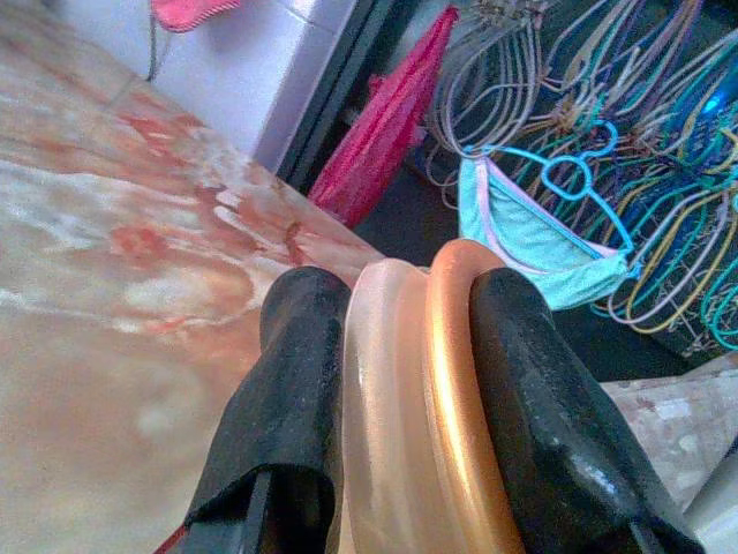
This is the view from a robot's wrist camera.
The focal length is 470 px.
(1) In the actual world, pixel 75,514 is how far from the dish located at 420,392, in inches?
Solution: About 7.0 inches
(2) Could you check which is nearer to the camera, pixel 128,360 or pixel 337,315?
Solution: Pixel 337,315
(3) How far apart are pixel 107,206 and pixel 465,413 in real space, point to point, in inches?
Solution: About 14.1 inches
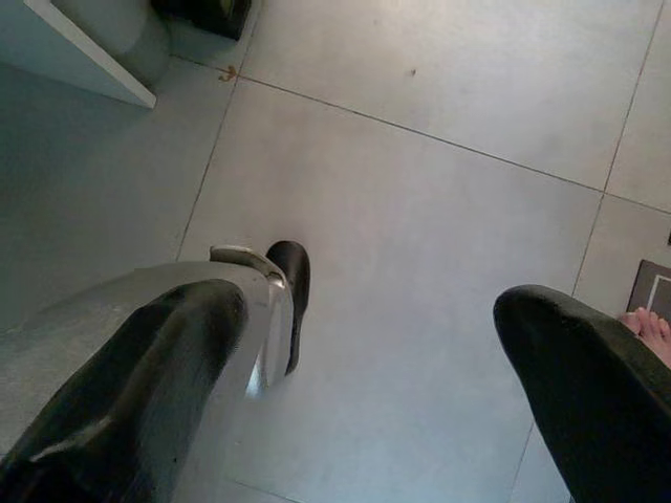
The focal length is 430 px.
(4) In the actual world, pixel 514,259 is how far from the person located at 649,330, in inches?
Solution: About 8.4 inches
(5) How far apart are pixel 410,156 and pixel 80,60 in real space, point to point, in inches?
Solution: About 17.5 inches
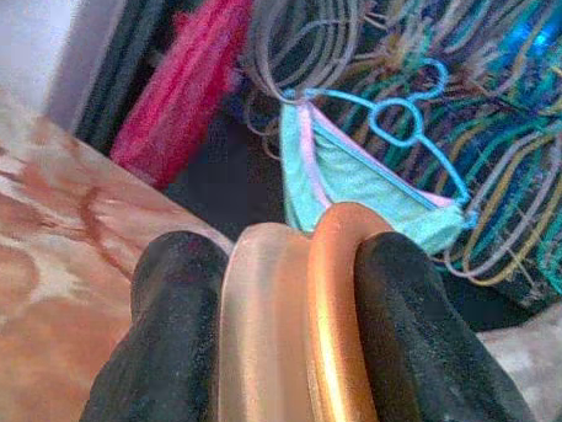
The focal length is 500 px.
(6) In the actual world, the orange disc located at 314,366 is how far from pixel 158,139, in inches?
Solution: About 21.6 inches
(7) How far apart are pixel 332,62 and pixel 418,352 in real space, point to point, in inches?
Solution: About 23.5 inches
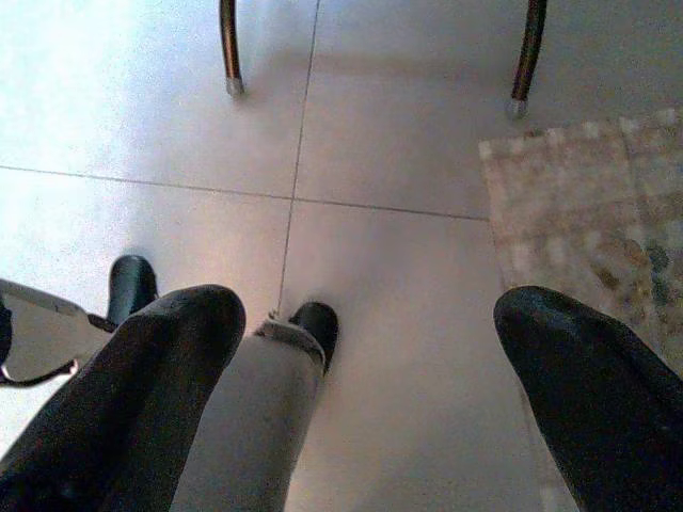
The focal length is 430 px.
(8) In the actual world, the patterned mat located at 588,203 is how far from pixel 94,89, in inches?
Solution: About 29.7 inches
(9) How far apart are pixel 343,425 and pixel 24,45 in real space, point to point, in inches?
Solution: About 30.2 inches
